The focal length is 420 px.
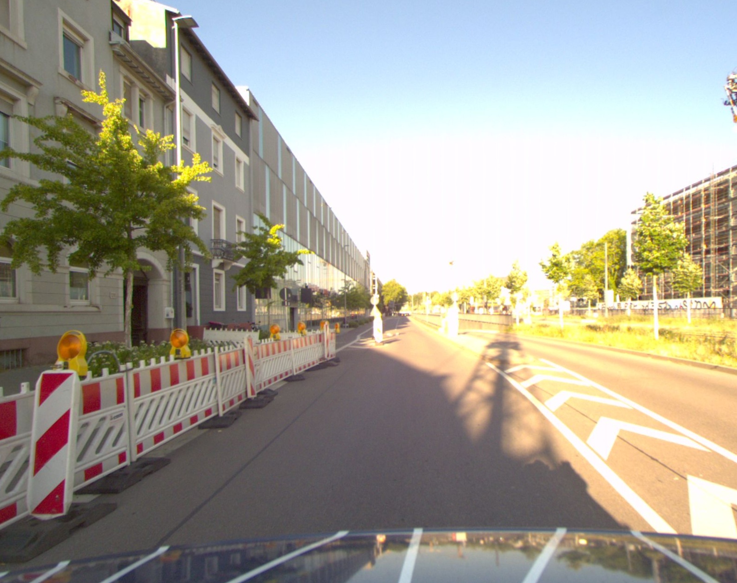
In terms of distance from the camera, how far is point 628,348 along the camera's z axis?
14.3 metres

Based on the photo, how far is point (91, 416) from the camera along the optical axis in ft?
13.3

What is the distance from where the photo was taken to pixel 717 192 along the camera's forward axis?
199ft

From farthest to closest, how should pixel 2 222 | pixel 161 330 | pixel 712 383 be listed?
pixel 161 330 → pixel 2 222 → pixel 712 383

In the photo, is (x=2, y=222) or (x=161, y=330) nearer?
(x=2, y=222)

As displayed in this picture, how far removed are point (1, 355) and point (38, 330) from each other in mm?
1224

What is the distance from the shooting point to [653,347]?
12.6 m

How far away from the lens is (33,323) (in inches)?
514

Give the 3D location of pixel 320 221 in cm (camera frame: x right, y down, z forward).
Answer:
(-568, -888, 5643)

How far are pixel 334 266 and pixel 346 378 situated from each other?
56311 mm

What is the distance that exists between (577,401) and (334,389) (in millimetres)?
5120

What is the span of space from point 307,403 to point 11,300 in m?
9.61

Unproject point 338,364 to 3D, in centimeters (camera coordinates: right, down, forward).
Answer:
(-88, 243, 1411)

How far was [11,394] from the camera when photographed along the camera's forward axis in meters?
9.73

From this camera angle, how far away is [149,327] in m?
19.5

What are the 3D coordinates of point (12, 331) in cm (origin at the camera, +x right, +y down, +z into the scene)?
(-925, 111, 1240)

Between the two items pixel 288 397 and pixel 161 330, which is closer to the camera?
pixel 288 397

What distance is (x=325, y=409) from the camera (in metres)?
7.62

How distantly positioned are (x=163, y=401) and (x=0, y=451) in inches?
76.7

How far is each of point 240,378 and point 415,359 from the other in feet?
28.0

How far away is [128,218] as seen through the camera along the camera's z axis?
1016 centimetres

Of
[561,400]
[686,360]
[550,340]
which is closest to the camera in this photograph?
[561,400]

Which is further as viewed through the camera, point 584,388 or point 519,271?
point 519,271
